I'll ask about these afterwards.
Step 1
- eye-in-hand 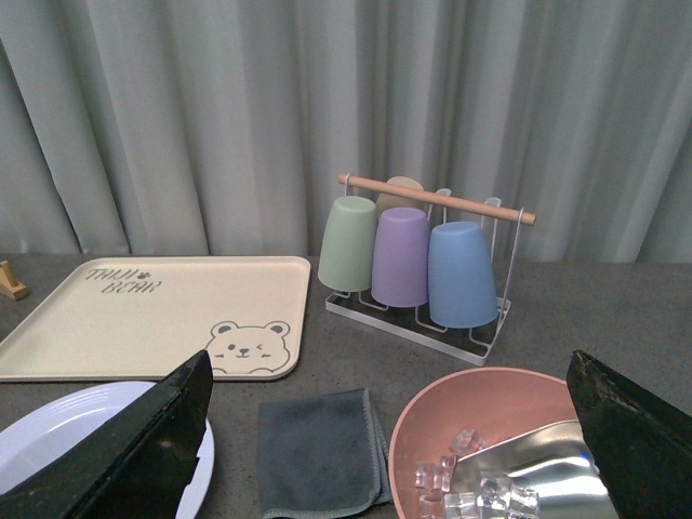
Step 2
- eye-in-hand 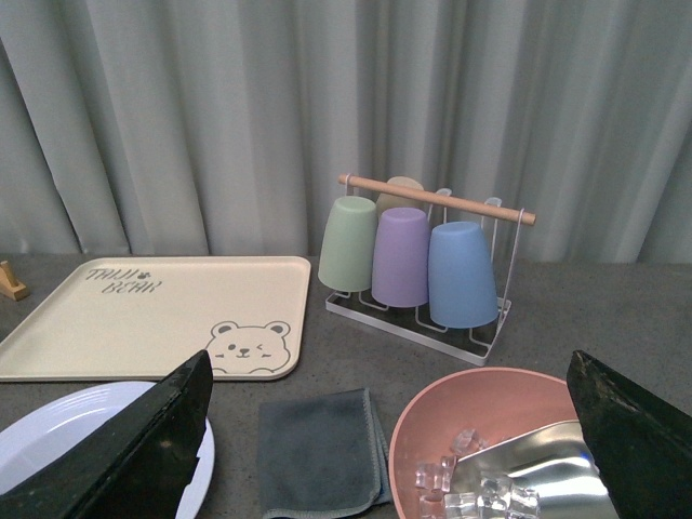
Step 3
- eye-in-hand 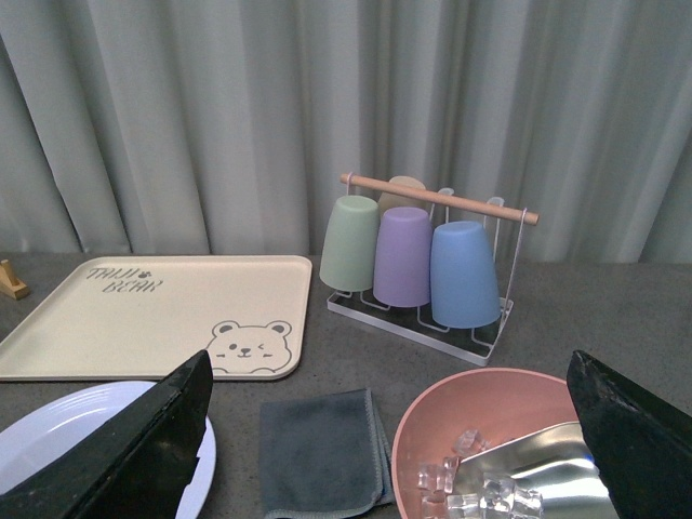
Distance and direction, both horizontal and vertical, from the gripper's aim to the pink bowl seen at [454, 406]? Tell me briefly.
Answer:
Slide 8.5 cm right and 22.3 cm down.
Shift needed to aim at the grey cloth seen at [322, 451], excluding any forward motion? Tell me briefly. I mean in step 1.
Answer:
3.1 cm left and 28.7 cm down should do it.
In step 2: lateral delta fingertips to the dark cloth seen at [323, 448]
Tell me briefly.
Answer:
Something like 3.0 cm left.
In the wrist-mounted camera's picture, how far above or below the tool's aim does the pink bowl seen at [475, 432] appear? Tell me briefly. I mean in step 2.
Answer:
Nudge it 25.0 cm down.
